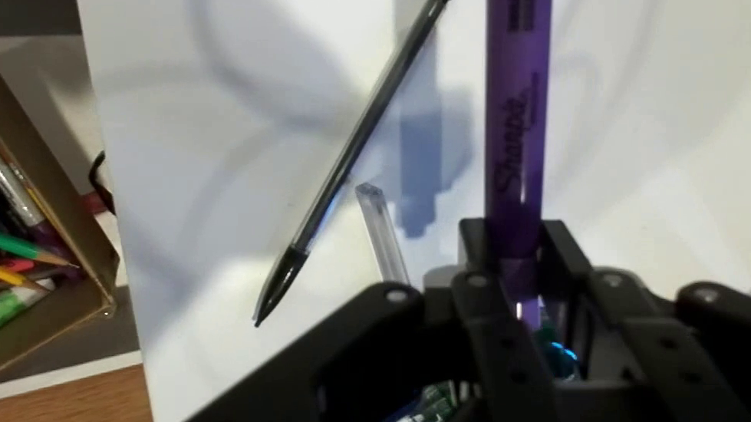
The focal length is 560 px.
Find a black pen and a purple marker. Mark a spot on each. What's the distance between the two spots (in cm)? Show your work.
Black pen: pixel (370, 119), depth: about 20.5 cm
Purple marker: pixel (519, 87), depth: about 14.4 cm
Difference in the image plane: about 4.3 cm
Depth difference = 20.5 - 14.4 = 6.1 cm
Straight-line distance = sqrt(difference in the image plane^2 + depth difference^2) = sqrt(4.3^2 + 6.1^2) = 7.5 cm
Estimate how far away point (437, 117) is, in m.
0.221
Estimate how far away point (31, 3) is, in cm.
45.4
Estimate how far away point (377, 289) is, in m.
0.122
